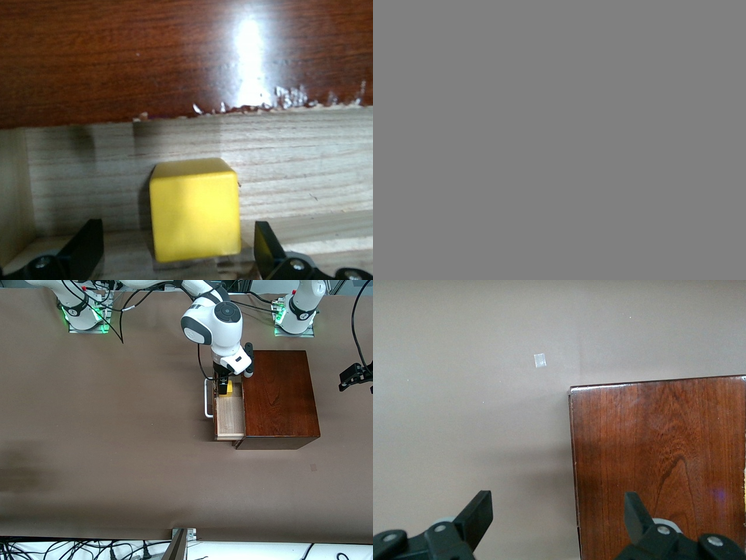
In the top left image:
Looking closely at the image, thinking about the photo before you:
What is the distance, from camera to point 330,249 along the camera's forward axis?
165mm

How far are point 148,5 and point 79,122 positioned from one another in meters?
0.052

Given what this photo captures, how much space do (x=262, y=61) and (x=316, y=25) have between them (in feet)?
0.090

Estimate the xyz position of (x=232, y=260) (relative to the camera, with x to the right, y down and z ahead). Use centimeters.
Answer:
(2.9, 7.6, 16.3)

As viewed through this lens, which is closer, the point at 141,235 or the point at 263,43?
the point at 263,43

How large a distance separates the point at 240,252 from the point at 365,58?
0.425 feet

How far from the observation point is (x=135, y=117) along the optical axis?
0.333ft

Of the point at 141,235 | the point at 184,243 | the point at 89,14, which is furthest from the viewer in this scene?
the point at 141,235

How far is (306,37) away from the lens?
10.2 centimetres

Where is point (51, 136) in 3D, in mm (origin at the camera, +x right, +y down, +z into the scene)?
(-98, -3, 192)

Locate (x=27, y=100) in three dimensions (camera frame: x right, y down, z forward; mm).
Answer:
(-61, -15, 101)

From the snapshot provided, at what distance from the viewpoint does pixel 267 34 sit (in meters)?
0.101

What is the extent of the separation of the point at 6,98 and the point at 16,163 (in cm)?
9.9

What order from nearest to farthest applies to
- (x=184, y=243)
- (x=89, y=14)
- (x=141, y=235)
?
(x=89, y=14) < (x=184, y=243) < (x=141, y=235)

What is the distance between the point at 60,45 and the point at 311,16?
100 mm

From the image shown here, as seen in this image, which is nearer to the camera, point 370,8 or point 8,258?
point 370,8

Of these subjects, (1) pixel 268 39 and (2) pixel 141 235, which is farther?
(2) pixel 141 235

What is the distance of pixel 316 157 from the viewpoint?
0.201m

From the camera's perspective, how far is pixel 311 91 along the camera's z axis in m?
0.103

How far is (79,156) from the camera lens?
0.194m

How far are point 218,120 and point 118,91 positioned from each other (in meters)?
0.107

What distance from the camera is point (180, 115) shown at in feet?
0.333

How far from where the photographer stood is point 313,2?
10.1 cm
